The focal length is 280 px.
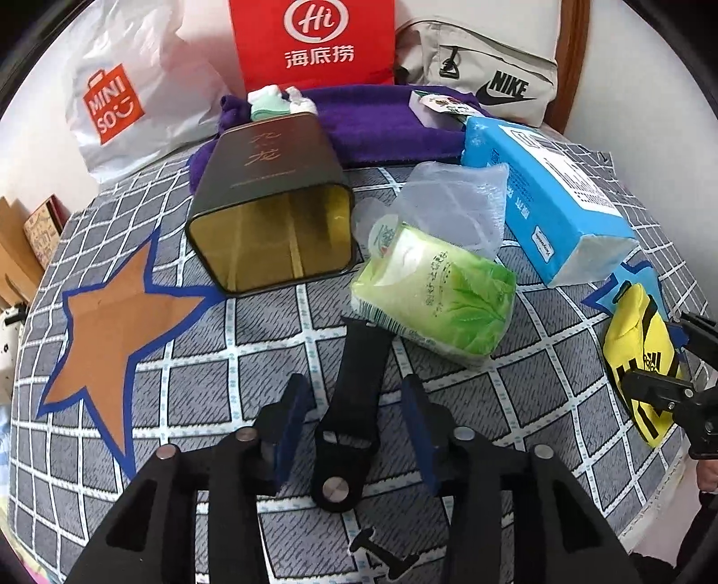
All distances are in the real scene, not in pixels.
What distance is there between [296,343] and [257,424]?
0.058 m

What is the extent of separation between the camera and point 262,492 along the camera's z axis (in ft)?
0.209

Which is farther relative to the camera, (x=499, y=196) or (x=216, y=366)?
(x=499, y=196)

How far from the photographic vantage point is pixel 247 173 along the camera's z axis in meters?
0.114

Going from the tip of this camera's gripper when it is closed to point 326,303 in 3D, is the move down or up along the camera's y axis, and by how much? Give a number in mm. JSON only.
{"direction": "up", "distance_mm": 40}

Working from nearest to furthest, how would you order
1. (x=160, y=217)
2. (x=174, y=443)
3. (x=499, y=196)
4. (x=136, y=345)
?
(x=174, y=443), (x=136, y=345), (x=499, y=196), (x=160, y=217)

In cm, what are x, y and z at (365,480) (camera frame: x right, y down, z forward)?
(0.4, 7.1, 10.1)

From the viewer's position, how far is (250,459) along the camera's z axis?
0.068 metres

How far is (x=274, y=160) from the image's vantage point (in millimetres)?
119

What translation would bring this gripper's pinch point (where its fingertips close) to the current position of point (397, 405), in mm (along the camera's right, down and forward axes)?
(20, 7, -12)

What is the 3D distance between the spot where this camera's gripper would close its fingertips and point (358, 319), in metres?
0.033

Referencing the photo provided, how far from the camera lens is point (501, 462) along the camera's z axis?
0.065 meters

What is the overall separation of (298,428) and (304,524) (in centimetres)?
4.7

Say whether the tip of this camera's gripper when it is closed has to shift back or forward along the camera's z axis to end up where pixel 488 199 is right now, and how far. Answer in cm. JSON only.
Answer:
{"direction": "forward", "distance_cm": 3.9}

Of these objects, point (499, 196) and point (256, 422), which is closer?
point (256, 422)

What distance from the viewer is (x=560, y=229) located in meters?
0.126

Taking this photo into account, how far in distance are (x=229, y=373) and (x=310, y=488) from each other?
0.068m

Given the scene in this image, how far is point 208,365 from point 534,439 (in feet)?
0.563

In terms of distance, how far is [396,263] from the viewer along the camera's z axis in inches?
5.00

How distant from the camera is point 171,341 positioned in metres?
0.134

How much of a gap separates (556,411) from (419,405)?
88 mm

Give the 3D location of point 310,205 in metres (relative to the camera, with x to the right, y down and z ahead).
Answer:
(-0.019, -0.047, 0.114)

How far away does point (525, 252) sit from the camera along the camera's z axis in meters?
0.170

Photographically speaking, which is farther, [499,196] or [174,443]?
[499,196]

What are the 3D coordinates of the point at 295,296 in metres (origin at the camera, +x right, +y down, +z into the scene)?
(-0.033, -0.009, 0.150)

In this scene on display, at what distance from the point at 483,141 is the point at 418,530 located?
0.859ft

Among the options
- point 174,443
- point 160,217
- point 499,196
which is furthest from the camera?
point 160,217
